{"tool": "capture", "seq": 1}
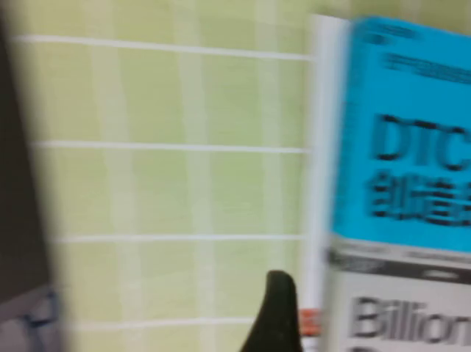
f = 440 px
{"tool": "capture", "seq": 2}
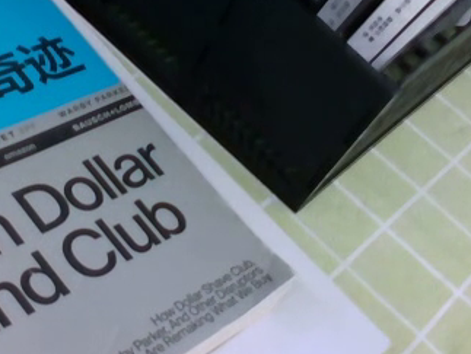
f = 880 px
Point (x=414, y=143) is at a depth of 52.1 cm.
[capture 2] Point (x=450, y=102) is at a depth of 55.8 cm.
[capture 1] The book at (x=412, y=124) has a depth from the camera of 23.4 cm.
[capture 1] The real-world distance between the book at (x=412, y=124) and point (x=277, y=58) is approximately 8.0 cm.
